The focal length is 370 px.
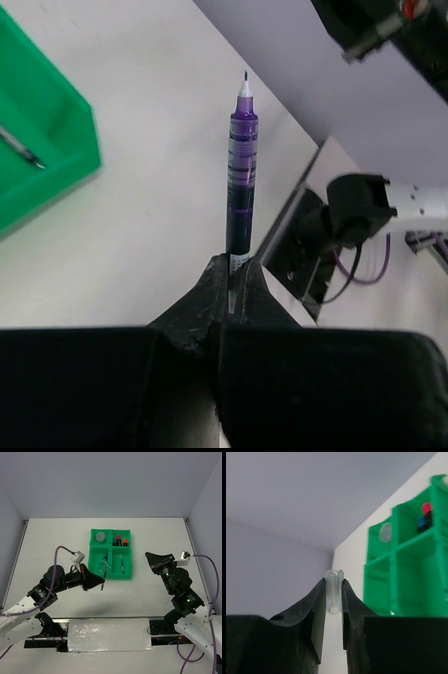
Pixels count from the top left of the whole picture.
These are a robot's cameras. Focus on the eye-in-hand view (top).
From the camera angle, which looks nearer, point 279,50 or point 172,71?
point 172,71

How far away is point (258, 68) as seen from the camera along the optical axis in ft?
2.38

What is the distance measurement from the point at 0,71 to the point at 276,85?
0.51 m

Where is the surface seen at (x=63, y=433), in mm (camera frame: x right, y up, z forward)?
(-13, -17, 30)

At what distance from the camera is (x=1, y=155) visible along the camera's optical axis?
0.35 meters

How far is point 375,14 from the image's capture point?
23.0cm

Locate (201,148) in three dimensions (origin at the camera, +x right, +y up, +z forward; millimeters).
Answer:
(-31, 106, 522)

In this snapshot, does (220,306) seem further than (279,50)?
No

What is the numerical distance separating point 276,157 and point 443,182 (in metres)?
0.36

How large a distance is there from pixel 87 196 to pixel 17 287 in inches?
4.46

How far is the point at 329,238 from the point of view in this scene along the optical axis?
495mm

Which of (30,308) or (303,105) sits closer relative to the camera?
(30,308)

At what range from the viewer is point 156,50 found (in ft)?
1.81

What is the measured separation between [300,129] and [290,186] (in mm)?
164

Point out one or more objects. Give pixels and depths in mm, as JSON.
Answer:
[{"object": "uncapped purple pen", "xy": [243, 176], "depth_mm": 125}, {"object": "thin pen", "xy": [5, 138], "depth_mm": 356}]

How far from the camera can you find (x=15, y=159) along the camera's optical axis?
360 millimetres

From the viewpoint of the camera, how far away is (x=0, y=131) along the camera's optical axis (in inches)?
13.97

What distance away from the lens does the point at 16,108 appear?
38.0 centimetres
